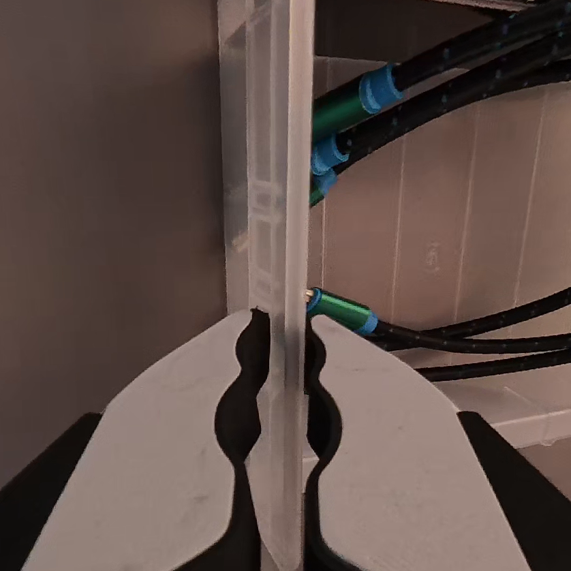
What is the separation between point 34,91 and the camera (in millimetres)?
184

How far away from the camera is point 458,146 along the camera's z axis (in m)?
0.241

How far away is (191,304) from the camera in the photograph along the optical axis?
8.39 inches

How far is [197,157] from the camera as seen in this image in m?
0.205

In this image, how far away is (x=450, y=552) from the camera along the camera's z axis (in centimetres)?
6.7

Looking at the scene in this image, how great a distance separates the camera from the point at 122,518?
72 mm
